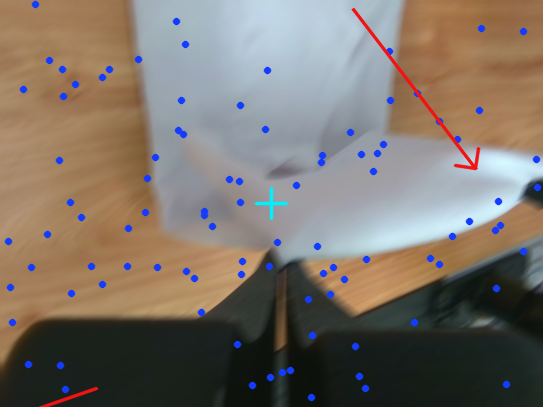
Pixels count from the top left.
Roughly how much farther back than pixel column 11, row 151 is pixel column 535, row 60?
8.4 in
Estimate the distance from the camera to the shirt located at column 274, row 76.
12.1 in
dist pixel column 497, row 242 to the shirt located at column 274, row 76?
16.3 in
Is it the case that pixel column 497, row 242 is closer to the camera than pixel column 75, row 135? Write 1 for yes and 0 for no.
0
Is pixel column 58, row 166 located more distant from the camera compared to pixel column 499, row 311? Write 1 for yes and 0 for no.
0
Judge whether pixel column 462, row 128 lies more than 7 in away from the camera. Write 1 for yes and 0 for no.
1
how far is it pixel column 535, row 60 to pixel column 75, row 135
21.1 in
